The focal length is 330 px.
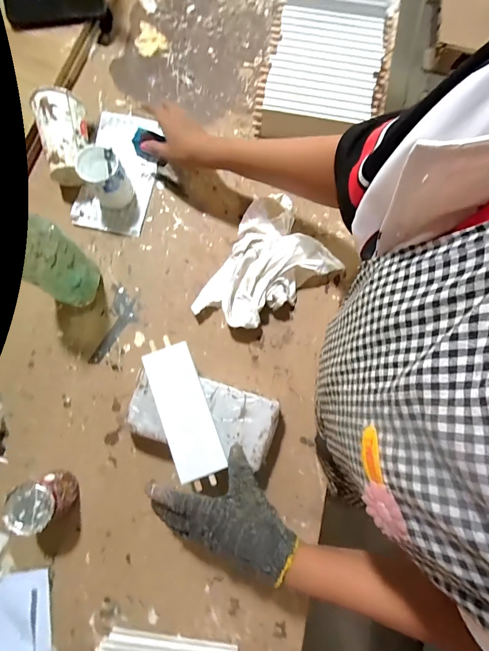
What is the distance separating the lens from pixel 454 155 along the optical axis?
196 millimetres

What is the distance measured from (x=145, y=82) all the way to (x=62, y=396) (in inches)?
24.07

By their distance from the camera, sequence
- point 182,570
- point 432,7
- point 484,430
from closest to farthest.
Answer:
point 484,430
point 182,570
point 432,7

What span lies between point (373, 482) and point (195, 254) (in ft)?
1.462

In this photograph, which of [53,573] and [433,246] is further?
[53,573]

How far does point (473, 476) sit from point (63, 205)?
2.222ft

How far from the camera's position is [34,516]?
43.4cm

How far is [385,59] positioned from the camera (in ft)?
1.935

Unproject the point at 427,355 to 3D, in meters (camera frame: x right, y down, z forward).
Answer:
(0.118, 0.019, 0.215)

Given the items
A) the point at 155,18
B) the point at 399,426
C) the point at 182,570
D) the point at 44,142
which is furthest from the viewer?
the point at 155,18

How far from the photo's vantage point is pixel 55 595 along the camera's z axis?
1.569ft

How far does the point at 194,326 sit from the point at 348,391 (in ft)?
1.005

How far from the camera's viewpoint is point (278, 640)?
46.9 cm

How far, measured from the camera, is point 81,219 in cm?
59.1

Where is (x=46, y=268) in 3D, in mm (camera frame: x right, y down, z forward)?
(-255, -73, 431)

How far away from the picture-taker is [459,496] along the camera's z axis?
19.1cm

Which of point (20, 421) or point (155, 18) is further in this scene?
point (155, 18)

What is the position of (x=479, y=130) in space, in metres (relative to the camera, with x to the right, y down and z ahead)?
(0.150, -0.125, 0.213)

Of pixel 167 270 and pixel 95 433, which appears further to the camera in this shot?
pixel 167 270

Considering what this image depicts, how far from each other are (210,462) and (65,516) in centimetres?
24.2

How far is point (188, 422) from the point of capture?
0.457 m

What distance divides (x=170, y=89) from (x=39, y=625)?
0.912 metres

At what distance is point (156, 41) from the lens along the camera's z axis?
68.5 centimetres
